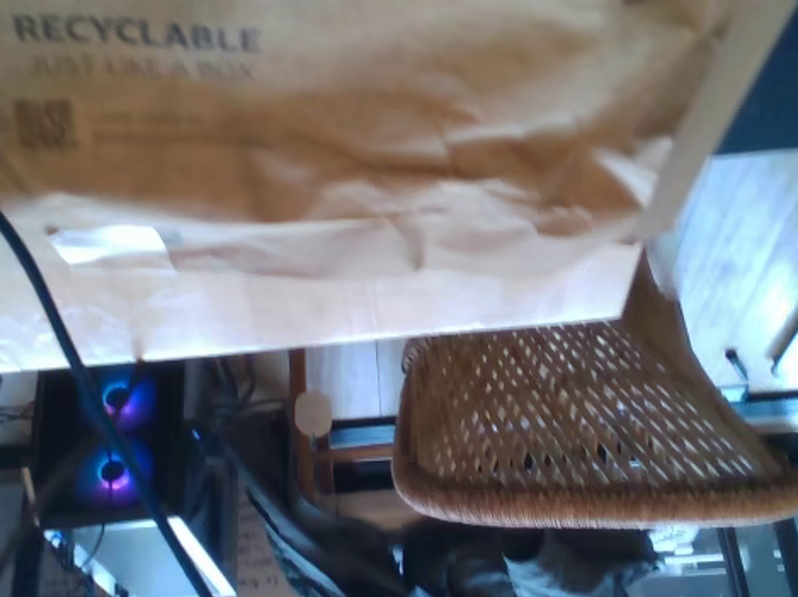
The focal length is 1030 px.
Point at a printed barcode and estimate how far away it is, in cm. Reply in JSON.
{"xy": [46, 123], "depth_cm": 43.3}
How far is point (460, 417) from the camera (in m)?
1.31
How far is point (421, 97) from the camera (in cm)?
43.2
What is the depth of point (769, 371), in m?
2.31
